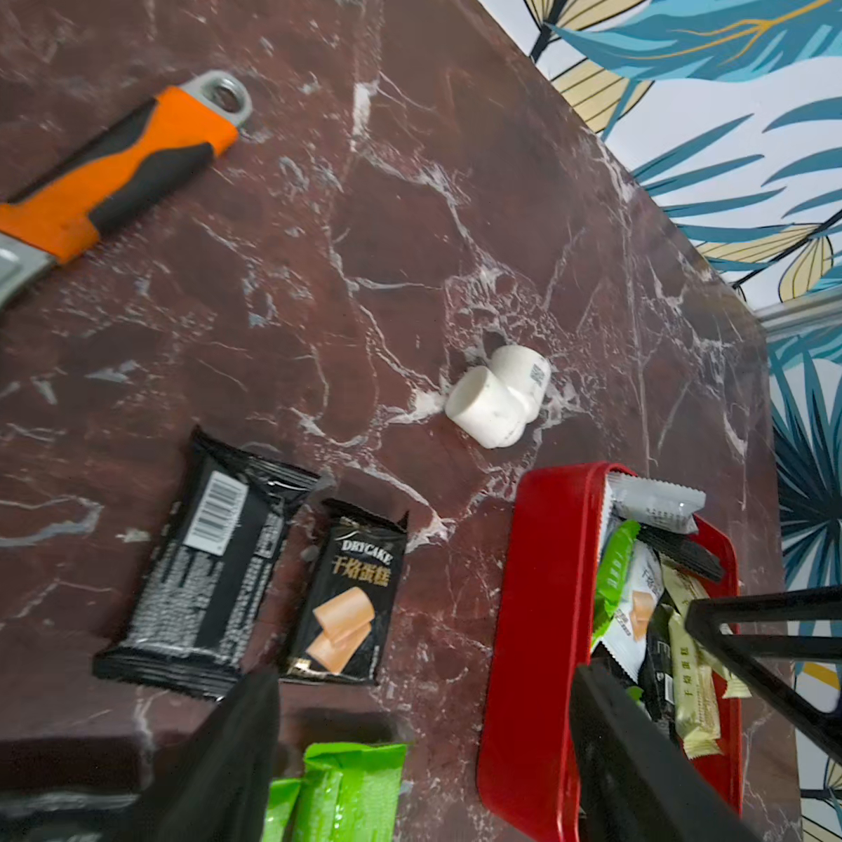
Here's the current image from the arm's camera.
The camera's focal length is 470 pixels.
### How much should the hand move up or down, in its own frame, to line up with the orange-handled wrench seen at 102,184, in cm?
It's 8.2 cm up in the gripper's frame.

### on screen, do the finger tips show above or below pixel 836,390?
In the image, the finger tips are below pixel 836,390.

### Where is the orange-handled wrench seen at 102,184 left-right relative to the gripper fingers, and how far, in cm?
11.7 cm left, more or less.

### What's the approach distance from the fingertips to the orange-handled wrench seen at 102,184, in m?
0.128 m in the pointing direction.

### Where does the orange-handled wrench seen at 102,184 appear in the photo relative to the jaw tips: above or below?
In the photo, the orange-handled wrench seen at 102,184 is above the jaw tips.

